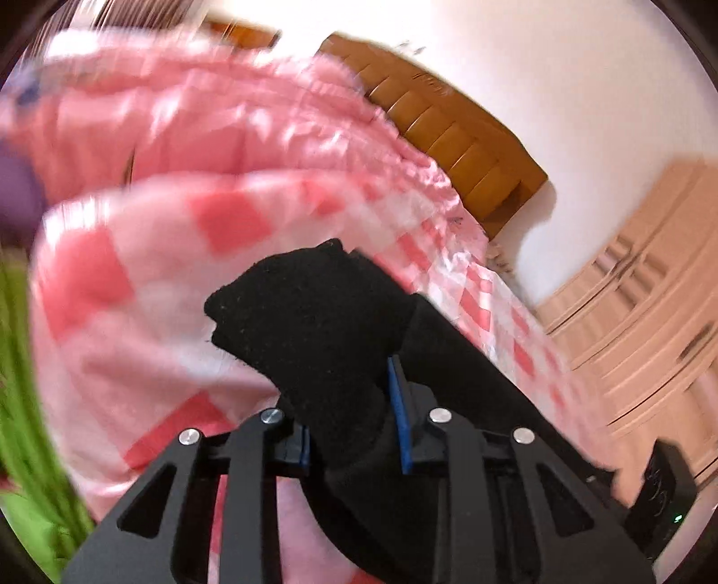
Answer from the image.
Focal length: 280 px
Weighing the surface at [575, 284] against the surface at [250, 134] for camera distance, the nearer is the surface at [250, 134].
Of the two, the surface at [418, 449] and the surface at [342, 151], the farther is the surface at [342, 151].
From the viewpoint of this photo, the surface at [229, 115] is 0.302 meters away.
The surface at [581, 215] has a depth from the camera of 1.271 meters.
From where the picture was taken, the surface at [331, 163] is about 0.433 meters away.
